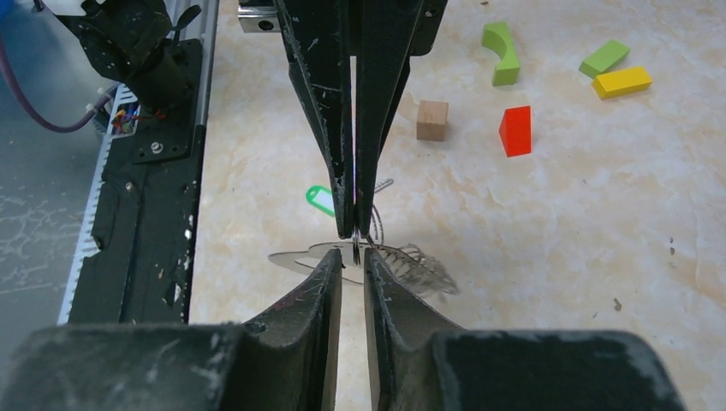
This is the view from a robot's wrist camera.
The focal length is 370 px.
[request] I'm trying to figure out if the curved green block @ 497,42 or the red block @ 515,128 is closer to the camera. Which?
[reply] Pretty sure it's the red block.
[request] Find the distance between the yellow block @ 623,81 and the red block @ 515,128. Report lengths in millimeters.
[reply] 138 mm or so.
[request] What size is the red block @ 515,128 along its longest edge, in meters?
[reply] around 0.048 m
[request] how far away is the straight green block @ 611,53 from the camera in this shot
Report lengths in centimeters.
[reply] About 41.0 cm.
